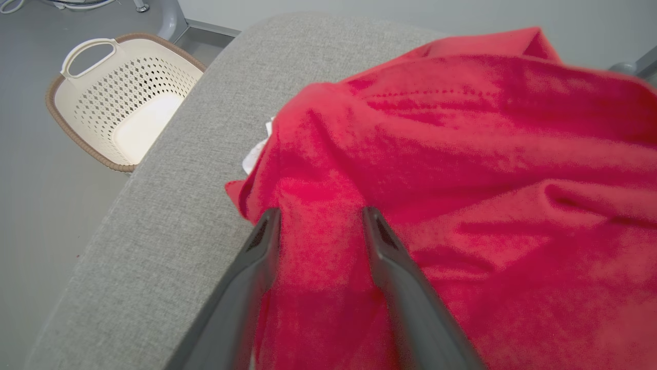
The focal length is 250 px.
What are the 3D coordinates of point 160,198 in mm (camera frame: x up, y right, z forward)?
(0, -101, 150)

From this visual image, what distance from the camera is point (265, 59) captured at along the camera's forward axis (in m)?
0.201

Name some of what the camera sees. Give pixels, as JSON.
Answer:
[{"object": "cream perforated basket", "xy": [92, 87]}, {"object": "garment", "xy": [462, 153]}]

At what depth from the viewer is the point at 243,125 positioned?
0.169 m

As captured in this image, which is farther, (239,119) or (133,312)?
(239,119)

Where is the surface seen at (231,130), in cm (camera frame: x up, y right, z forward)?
(4.6, -6.5, 16.8)

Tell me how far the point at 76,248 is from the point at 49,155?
0.262 m

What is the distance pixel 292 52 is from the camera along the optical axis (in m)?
0.205

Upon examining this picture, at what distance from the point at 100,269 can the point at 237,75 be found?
0.516ft

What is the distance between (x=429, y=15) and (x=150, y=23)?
0.671 m

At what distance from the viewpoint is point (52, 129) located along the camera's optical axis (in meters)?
0.576

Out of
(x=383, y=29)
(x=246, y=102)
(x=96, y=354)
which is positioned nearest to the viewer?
(x=96, y=354)

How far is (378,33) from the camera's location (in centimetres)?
22.5

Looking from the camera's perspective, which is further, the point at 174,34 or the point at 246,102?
the point at 174,34

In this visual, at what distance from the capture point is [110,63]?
1.578ft

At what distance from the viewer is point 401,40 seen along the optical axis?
22.2 centimetres

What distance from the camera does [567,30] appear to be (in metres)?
0.402

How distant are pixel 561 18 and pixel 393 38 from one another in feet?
1.309
